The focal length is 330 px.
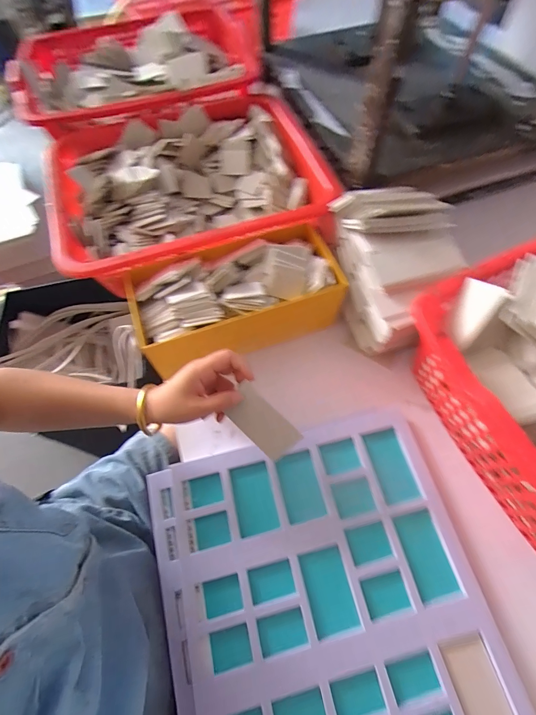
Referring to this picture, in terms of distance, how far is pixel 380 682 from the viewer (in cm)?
36.5

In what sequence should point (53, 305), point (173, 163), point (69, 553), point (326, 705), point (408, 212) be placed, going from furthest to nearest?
1. point (53, 305)
2. point (173, 163)
3. point (408, 212)
4. point (326, 705)
5. point (69, 553)

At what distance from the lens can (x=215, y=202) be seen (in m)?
0.650

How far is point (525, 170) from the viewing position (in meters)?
0.714

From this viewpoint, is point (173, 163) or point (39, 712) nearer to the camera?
point (39, 712)

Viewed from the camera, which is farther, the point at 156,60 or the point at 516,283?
the point at 156,60

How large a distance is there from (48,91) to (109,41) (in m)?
0.195

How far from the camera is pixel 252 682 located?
36.7 centimetres

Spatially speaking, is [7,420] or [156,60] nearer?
[7,420]

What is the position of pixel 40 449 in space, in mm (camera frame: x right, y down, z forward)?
(-662, 267, 964)

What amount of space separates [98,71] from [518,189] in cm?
96.6

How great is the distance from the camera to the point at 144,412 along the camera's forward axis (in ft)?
1.309

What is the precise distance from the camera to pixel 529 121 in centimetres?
67.0

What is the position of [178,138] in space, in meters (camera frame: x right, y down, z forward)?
(-0.172, -0.421, 0.639)

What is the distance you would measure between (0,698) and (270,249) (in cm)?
51.2

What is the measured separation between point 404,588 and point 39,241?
1.479 meters

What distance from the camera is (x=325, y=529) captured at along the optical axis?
42.8 centimetres

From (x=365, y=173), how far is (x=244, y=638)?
0.704 meters

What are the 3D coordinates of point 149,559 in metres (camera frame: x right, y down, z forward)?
(-0.155, 0.264, 0.436)

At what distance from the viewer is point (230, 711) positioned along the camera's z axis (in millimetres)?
356

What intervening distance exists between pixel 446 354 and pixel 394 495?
206mm

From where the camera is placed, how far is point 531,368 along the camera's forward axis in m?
0.388

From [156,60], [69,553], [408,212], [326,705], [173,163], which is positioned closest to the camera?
[69,553]
